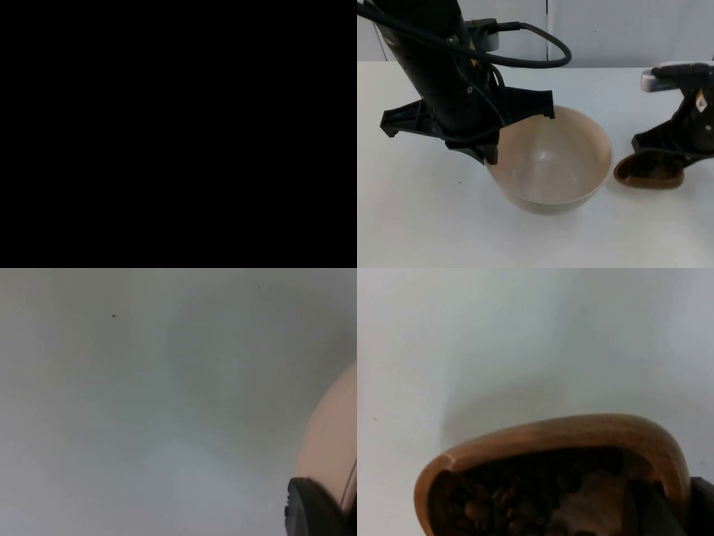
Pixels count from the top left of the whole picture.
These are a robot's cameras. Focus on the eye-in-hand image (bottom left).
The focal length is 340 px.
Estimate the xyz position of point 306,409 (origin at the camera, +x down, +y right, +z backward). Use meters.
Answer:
(0.001, 0.096, -0.263)

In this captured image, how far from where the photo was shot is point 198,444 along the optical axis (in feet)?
0.848

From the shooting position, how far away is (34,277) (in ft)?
0.764

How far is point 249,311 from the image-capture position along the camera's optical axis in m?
0.248

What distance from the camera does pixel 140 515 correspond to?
26.1 cm

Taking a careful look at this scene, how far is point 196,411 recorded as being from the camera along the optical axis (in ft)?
0.838

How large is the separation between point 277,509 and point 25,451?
19.5 cm

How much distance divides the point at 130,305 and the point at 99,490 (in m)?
0.137

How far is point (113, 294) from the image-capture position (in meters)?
0.239

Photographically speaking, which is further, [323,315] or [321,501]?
[323,315]

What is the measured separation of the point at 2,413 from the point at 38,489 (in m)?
0.060

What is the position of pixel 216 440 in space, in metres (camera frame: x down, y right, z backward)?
(0.025, 0.027, -0.260)

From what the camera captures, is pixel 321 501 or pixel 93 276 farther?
pixel 93 276

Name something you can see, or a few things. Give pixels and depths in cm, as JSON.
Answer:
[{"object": "counter", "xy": [140, 408], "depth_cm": 25.1}]

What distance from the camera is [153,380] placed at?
9.82 inches

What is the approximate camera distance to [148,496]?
26.0 centimetres

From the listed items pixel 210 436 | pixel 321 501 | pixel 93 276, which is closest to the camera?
pixel 321 501

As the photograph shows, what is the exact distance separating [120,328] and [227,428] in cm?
10.7
